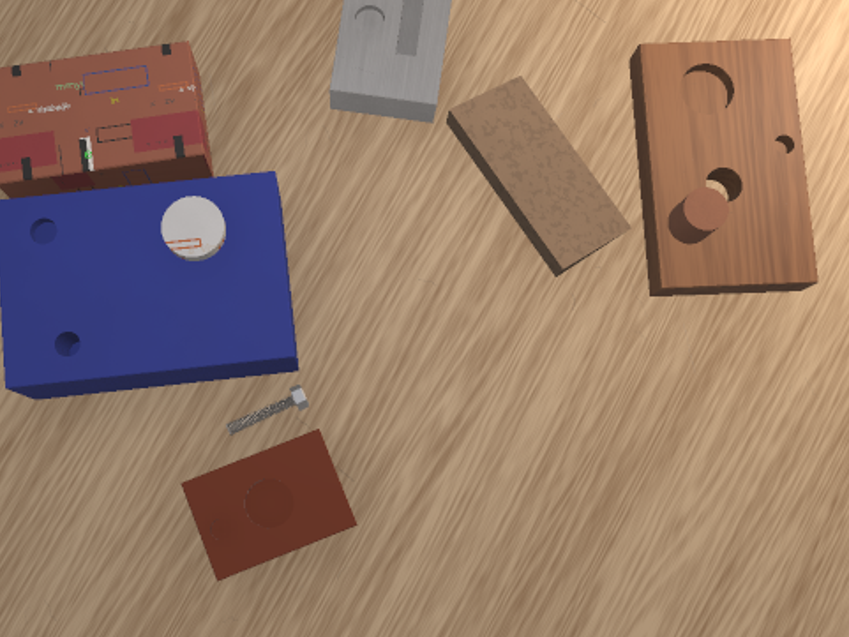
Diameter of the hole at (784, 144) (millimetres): 11 millimetres
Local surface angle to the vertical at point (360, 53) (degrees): 90°
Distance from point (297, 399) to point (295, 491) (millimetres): 60 millimetres
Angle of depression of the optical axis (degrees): 76°
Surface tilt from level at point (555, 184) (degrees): 17°
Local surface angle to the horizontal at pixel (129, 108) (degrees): 0°
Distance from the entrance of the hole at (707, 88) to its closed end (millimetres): 9 millimetres
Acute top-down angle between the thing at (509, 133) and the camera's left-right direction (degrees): 56°
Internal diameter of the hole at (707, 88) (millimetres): 31 millimetres
